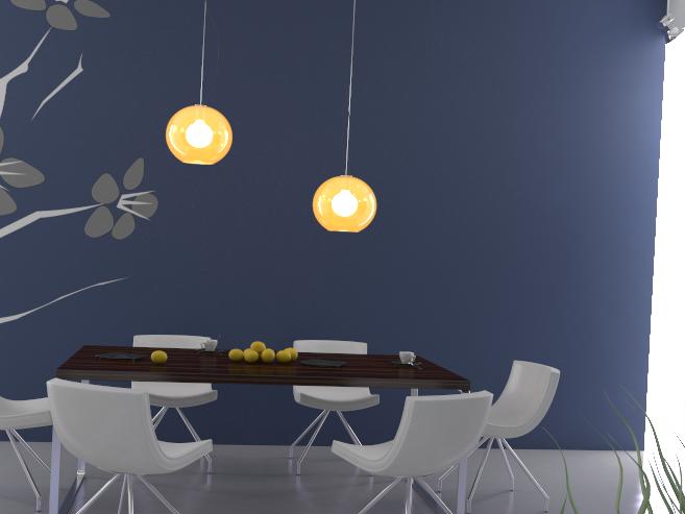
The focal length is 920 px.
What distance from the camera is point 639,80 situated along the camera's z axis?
23.2 feet

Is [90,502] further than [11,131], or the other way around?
[11,131]

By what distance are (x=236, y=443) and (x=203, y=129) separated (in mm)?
2648

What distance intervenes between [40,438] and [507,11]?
179 inches

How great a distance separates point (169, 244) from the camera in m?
6.52

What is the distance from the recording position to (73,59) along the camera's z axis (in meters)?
6.41

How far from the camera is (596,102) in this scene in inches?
276

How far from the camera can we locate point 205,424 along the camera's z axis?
6572mm

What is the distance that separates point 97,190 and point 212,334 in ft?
4.20

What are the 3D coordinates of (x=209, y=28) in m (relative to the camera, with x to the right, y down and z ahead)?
(-0.94, -1.61, 6.55)

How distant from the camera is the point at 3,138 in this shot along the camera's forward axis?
6340mm

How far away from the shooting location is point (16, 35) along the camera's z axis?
20.8 feet

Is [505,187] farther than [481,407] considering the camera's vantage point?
Yes

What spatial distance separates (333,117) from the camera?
670 cm

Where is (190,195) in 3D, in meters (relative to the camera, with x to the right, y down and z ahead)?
(-1.07, -0.43, 6.54)

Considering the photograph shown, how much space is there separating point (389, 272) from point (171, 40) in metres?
2.26

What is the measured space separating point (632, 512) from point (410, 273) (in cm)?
234

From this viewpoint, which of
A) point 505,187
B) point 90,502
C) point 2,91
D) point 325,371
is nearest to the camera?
point 90,502

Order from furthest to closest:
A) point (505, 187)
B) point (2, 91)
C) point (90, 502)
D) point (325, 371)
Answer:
1. point (505, 187)
2. point (2, 91)
3. point (325, 371)
4. point (90, 502)

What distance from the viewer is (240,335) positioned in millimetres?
6604

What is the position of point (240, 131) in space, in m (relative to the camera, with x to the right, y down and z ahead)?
(-0.73, -0.89, 6.59)

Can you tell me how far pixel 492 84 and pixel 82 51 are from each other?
295cm

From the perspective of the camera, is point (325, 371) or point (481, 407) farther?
point (325, 371)
